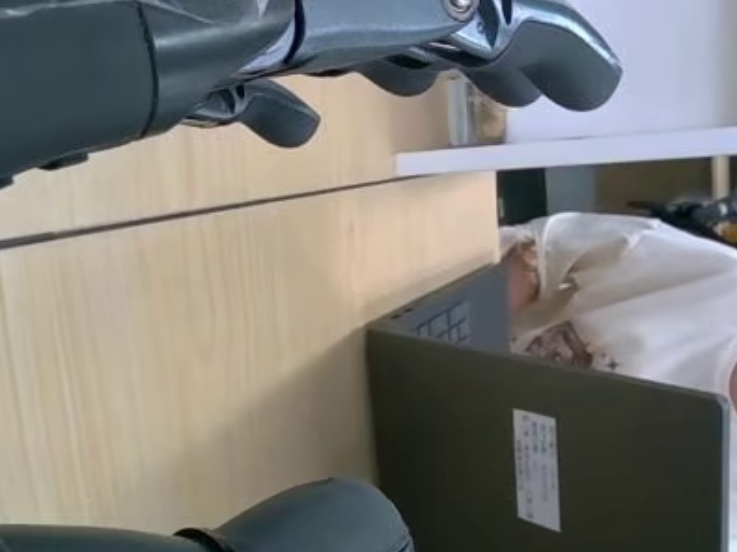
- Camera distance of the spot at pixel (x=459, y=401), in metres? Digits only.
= 0.475
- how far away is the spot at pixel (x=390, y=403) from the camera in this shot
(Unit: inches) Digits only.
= 20.7
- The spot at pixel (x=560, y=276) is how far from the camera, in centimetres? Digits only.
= 107.7
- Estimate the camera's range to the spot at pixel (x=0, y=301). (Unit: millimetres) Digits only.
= 305
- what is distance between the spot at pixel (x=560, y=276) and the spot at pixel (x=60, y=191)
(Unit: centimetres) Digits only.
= 84.0
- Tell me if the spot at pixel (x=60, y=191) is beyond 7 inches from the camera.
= yes
